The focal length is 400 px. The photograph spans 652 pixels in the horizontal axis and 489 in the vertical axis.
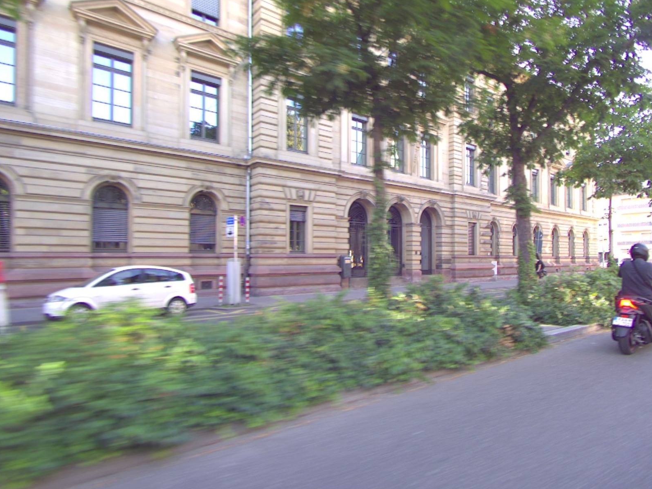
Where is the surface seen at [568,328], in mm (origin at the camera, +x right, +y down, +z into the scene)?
(4605, 1528, 7411)

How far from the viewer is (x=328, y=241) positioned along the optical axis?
1992cm

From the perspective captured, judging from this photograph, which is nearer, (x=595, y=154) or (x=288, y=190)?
(x=595, y=154)

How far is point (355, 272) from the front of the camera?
24263 mm

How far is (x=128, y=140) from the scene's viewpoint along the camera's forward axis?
15434mm

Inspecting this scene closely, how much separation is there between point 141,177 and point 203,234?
10.8 ft

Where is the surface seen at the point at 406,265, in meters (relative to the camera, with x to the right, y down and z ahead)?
(4.86, 1.23, 23.98)

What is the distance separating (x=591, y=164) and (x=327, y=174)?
1127cm

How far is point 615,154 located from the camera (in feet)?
49.7

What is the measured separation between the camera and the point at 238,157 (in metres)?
17.9

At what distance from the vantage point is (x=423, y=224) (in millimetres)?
26675

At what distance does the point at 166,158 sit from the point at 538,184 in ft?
102

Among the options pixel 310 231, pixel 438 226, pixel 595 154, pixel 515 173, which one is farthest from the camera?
pixel 438 226

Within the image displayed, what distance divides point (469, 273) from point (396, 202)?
7563 millimetres

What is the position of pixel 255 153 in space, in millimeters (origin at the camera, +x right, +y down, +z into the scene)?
(-2984, -3704, 17383)

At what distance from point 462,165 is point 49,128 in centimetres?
2227

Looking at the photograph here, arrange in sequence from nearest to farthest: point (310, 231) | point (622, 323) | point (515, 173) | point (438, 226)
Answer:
point (622, 323), point (515, 173), point (310, 231), point (438, 226)

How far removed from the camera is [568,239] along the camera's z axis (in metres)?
38.9

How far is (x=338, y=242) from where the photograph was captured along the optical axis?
20.6 meters

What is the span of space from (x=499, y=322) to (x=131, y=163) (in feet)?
47.1

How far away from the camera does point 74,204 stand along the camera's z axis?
14593mm

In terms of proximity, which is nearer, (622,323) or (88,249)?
(622,323)

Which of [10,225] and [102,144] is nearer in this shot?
[10,225]
